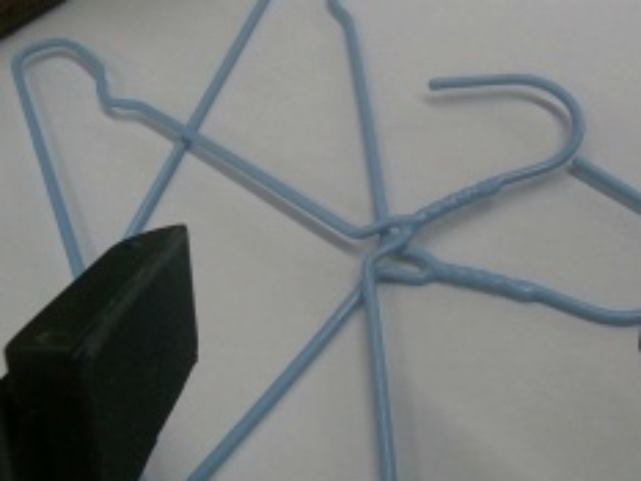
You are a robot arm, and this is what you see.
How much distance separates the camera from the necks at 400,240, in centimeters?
21.0 centimeters

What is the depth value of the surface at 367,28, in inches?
10.8 inches

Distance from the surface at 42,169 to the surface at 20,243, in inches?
1.4 inches

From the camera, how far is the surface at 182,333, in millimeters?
96 millimeters

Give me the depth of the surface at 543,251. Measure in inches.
7.9 inches

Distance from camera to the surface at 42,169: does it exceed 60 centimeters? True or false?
false

